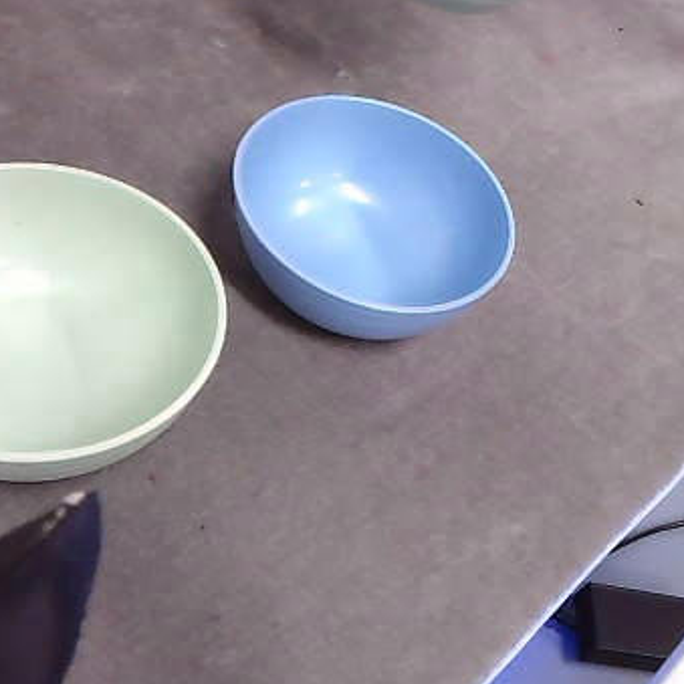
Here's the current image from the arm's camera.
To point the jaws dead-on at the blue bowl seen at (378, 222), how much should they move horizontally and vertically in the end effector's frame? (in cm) left 1.8 cm and down 4.1 cm
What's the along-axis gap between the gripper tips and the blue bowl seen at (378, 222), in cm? 36.0 cm
